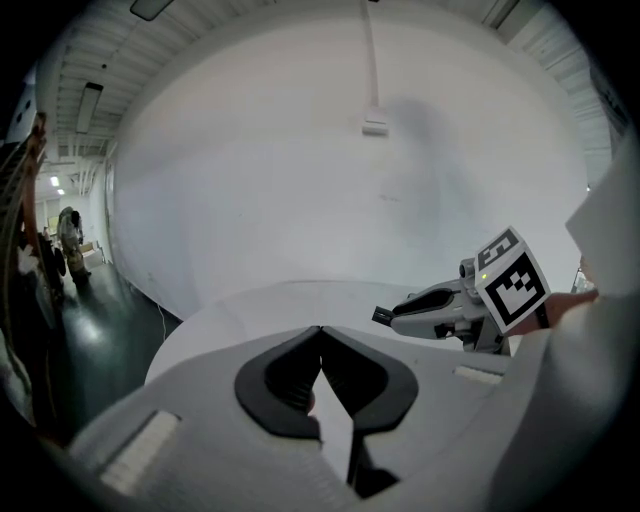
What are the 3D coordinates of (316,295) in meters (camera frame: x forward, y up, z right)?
(0.455, -0.126, -0.006)

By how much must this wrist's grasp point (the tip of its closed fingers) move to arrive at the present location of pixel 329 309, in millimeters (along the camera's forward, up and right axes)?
(283, -95, 22)

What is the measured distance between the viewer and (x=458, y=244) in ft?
1.499

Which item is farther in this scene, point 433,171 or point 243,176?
point 243,176

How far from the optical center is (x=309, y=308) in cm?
38.9

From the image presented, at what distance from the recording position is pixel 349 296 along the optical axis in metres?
0.461

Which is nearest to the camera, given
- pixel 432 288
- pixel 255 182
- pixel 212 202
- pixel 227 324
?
pixel 432 288

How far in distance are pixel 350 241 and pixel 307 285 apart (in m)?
0.221

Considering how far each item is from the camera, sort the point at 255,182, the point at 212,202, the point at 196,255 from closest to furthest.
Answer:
the point at 255,182 < the point at 212,202 < the point at 196,255

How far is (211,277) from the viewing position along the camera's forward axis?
0.741 meters

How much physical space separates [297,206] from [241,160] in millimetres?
332

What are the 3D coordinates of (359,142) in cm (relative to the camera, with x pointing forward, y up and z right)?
(44.5, 39.1, 14.3)

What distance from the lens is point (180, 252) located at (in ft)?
2.500

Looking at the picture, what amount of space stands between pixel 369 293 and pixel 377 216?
10.54 inches

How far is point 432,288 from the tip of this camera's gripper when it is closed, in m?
0.194

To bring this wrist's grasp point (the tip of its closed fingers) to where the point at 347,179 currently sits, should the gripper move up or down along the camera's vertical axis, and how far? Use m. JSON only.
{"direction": "up", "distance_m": 0.315}

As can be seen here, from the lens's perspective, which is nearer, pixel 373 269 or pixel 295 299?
pixel 295 299

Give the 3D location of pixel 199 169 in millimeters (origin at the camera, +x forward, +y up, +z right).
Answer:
(593, 436, -607)

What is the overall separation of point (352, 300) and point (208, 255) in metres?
0.753

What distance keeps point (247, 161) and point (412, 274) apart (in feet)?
2.643

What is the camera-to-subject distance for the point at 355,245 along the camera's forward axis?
54.2cm

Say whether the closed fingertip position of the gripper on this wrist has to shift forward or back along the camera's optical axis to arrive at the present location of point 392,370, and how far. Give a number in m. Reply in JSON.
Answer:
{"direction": "back", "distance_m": 0.058}

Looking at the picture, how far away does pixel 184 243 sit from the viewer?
2.405 ft

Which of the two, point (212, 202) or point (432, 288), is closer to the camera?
point (432, 288)

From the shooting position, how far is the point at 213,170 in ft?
1.900

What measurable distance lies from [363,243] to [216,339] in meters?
0.514

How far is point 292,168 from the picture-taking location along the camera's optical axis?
1.686ft
